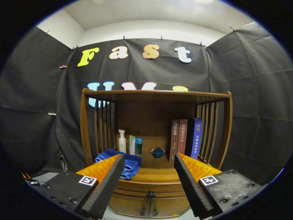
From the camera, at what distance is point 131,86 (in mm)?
1101

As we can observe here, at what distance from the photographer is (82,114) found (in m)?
0.348

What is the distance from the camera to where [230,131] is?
0.934 ft

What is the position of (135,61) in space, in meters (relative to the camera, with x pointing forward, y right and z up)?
(1.105, -0.124, 0.642)

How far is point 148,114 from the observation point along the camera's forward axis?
0.695 meters

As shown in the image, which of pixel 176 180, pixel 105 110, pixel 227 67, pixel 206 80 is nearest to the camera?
pixel 176 180

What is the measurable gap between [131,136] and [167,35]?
151.7 cm

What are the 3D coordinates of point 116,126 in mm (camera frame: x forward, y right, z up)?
(709, -207, -129)

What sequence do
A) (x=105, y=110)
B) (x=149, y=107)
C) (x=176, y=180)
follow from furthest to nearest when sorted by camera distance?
(x=149, y=107), (x=105, y=110), (x=176, y=180)

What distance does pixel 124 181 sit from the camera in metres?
0.326

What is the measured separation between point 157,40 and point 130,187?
1639 millimetres

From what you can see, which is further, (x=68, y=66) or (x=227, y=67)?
(x=68, y=66)

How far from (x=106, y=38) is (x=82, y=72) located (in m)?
0.716

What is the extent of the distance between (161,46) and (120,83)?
0.745m

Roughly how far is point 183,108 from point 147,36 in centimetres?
125.0

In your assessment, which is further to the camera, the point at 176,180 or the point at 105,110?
the point at 105,110

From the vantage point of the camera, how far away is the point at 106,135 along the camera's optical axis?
55.0cm

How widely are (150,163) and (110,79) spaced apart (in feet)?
3.415

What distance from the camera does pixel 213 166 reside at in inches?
12.55

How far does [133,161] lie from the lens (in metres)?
0.418

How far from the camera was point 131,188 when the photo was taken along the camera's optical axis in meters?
0.325

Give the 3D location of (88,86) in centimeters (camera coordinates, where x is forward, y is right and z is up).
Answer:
(111.1, -69.7, 32.6)

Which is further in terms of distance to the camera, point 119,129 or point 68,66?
point 68,66
